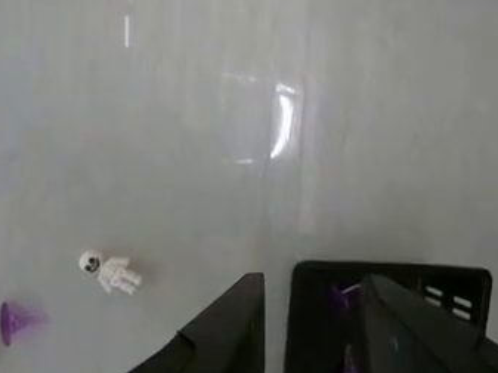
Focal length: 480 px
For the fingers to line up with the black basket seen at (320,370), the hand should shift 0.7 inches right.
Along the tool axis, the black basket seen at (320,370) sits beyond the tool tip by 5.9 inches.
